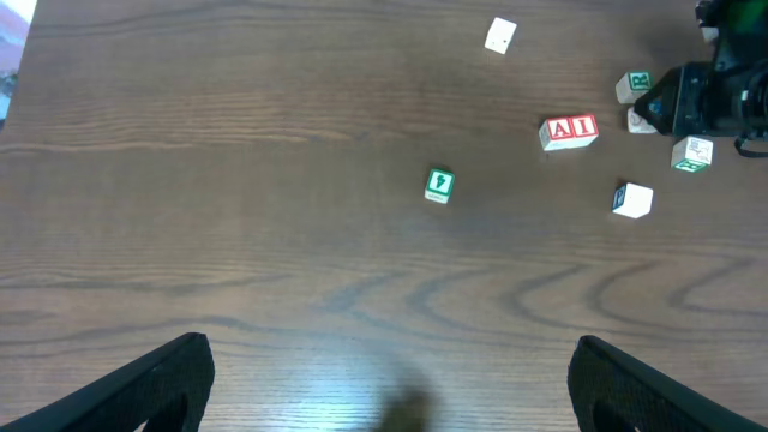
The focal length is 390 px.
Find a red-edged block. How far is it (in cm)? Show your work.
Location: (567, 132)
Endpoints: (566, 118), (570, 147)
Apparent size = √((570 - 566)² + (147 - 118)²) = 29 px
Real size ≈ 3.7 cm
Distance from the camera = focal length · real size / apparent size = 390 · 3.7 / 29 = 49.8 cm
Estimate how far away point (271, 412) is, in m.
0.443
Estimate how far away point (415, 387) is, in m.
0.442
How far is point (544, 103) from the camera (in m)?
0.525
